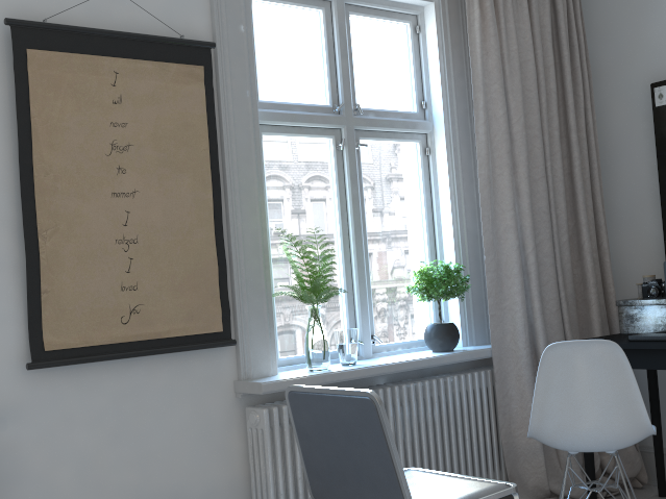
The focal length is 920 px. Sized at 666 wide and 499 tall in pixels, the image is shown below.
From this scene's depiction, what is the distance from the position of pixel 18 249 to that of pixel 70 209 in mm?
213

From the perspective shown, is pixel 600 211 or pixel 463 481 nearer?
pixel 463 481

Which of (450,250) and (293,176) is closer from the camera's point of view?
(293,176)

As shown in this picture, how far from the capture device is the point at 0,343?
2913 mm

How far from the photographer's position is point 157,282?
128 inches

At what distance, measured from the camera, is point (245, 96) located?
3.56 meters

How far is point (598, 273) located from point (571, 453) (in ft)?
4.22

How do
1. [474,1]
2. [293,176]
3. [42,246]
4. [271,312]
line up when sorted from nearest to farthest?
1. [42,246]
2. [271,312]
3. [293,176]
4. [474,1]

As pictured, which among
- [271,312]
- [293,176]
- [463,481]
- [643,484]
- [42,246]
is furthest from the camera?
[643,484]

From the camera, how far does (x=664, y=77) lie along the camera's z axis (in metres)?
4.38

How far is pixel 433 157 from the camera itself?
14.1 ft

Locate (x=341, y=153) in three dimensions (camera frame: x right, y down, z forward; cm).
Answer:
(4, -41, 399)

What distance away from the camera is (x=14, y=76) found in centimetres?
301

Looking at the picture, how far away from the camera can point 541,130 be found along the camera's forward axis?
4.28m

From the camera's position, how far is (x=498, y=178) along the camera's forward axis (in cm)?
414

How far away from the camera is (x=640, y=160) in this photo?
450 centimetres

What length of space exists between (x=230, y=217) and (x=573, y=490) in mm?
2006

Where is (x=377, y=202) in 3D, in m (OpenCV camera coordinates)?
(0.20, -0.21, 4.14)

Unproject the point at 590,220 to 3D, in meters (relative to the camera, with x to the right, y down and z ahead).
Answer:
(1.24, -0.14, 4.48)

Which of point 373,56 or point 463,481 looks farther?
point 373,56

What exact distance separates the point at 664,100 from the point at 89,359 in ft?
9.44

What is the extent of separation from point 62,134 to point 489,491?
69.6 inches

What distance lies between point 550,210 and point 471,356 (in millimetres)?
824
